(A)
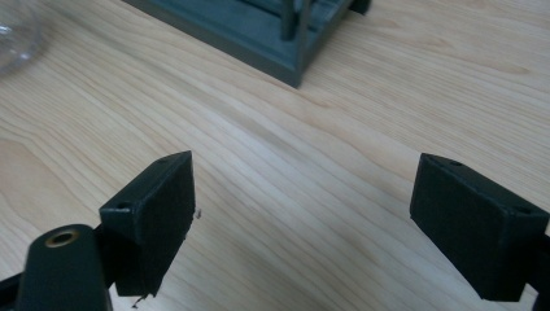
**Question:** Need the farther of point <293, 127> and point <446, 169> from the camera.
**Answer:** Point <293, 127>.

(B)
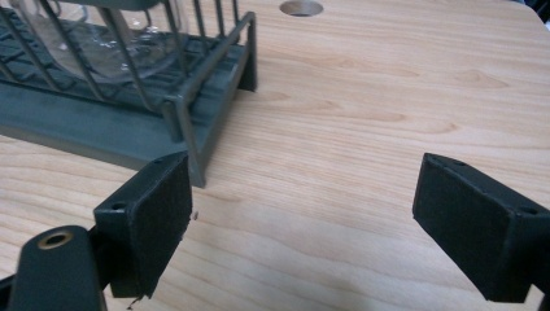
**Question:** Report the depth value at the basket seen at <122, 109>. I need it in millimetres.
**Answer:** 168 mm.

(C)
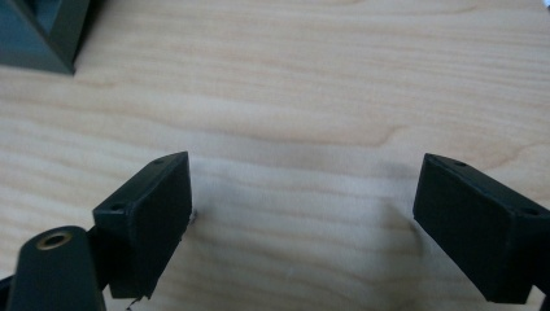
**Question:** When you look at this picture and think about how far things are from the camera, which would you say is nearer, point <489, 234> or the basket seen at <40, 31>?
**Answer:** Point <489, 234>.

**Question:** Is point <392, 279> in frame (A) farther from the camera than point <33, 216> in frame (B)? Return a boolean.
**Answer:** False

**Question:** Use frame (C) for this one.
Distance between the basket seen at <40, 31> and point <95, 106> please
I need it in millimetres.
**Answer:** 36 mm.

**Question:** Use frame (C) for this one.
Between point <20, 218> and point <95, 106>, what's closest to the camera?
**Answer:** Point <20, 218>.

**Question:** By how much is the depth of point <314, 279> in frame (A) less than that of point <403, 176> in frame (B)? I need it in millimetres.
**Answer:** 47 mm.

